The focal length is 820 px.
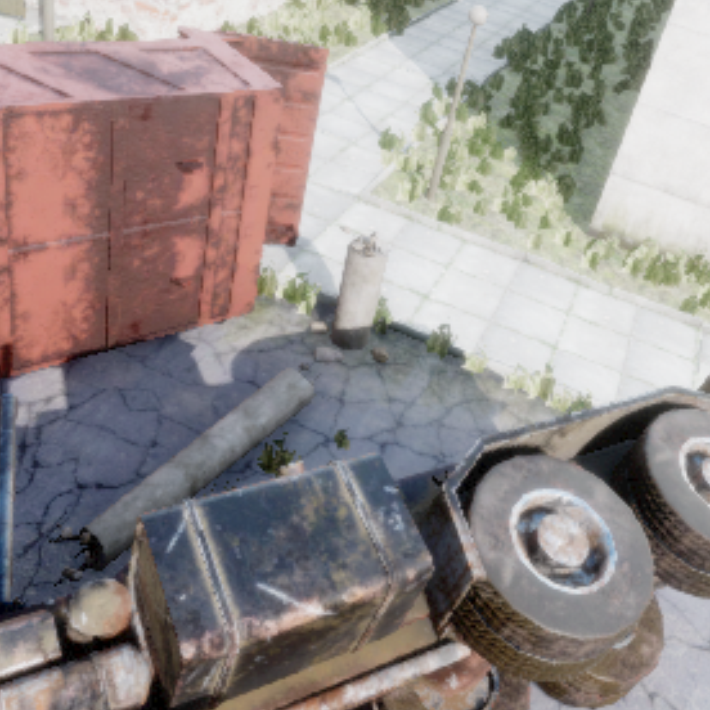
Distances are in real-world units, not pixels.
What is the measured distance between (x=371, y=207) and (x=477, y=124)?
490cm

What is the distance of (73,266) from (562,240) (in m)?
8.34

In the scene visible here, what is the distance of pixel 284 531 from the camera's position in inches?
178

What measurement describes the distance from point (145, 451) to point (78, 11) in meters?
12.8

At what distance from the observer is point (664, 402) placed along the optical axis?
6.48 metres

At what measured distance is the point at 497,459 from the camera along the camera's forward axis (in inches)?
232

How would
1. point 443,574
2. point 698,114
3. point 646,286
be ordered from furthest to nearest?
point 646,286
point 698,114
point 443,574

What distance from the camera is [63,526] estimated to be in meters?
8.02

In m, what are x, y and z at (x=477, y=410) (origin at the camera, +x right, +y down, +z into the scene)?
(1.56, 0.65, 10.20)

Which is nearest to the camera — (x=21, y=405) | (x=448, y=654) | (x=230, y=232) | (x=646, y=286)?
(x=448, y=654)

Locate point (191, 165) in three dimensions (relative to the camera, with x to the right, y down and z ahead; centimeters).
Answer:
(-169, -204, 881)

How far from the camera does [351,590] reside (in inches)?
174

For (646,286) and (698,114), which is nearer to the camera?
(698,114)

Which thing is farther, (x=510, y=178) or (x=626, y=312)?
(x=510, y=178)

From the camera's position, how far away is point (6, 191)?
796 cm

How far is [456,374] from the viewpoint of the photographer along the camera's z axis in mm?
10685

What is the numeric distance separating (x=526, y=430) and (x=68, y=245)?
5351 millimetres

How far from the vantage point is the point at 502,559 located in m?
5.01

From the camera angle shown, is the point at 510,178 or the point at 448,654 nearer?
the point at 448,654

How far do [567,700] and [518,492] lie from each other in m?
3.00

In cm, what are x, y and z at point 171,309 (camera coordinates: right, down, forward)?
(-213, -59, 1008)

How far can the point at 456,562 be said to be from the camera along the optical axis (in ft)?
16.5

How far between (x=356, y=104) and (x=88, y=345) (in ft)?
31.8
